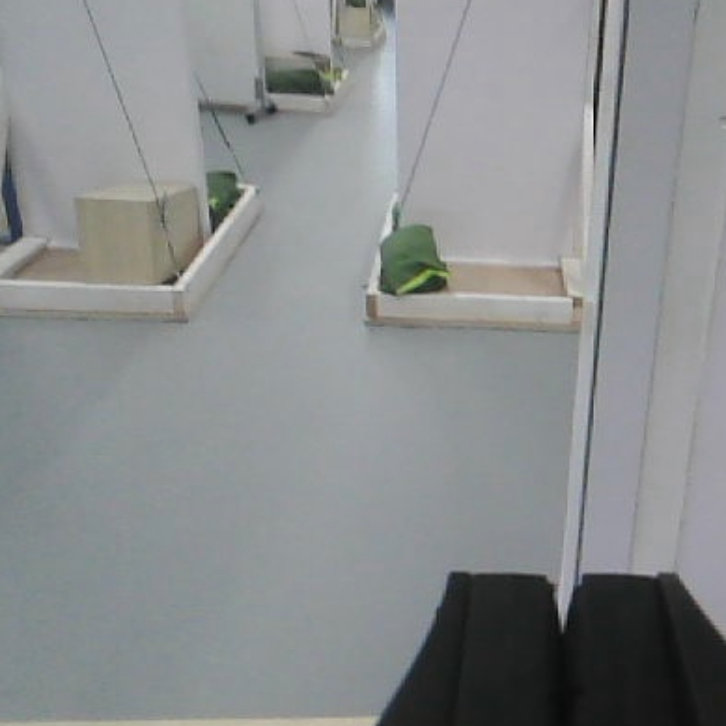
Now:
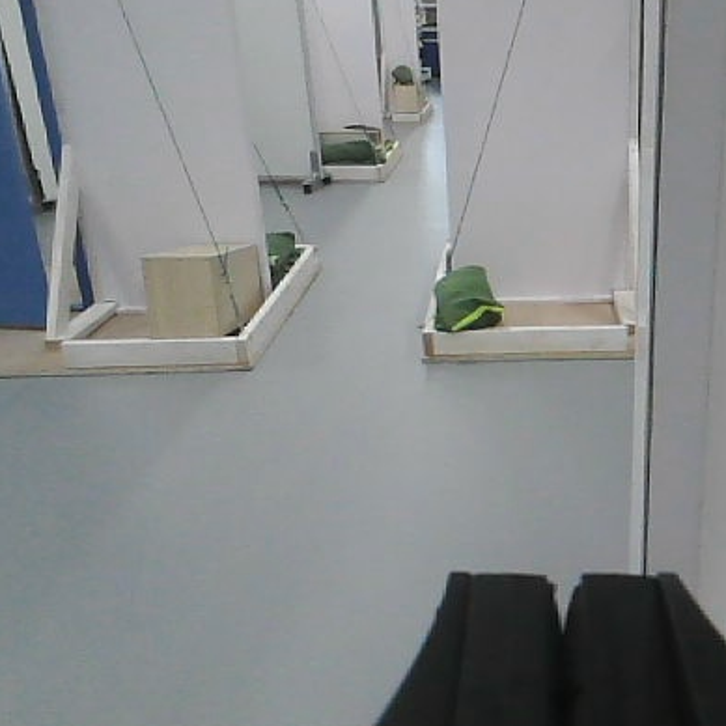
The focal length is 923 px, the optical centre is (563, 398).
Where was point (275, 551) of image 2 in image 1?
[208, 522]
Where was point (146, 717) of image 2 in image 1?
[73, 695]
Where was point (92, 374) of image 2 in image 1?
[18, 315]
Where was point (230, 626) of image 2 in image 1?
[160, 600]
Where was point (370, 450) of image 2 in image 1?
[308, 417]
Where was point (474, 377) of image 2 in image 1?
[417, 343]
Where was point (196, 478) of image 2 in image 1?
[128, 438]
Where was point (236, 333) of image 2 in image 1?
[172, 281]
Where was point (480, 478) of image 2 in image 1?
[419, 453]
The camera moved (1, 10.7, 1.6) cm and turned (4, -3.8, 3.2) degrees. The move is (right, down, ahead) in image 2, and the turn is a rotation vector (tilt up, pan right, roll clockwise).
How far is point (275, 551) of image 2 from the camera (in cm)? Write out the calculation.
Match in image 1: (208, 522)
Lens distortion: small
Corrected for the turn = (208, 522) rotated by (-4, 3.8, -3.2) degrees = (282, 603)
Shift in y = 603 - 551 = 52 px
Pixels from centre = 603 - 398 = 205 px
Depth = (focal length * move down - pixels from centre * move ahead) / shift = (923 * 10.7 - 205 * 1.6) / 52 = (9876.1 - 328) / 52 = 9548.1 / 52 = 183.6 cm
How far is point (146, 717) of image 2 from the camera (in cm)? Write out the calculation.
Match in image 1: (73, 695)
Lens distortion: small
Corrected for the turn = (73, 695) rotated by (-4, 3.8, -3.2) degrees = (156, 782)
Shift in y = 782 - 717 = 65 px
Pixels from centre = 782 - 398 = 384 px
Depth = (focal length * move down - pixels from centre * move ahead) / shift = (923 * 10.7 - 384 * 1.6) / 65 = (9876.1 - 614.4) / 65 = 9261.7 / 65 = 142.5 cm
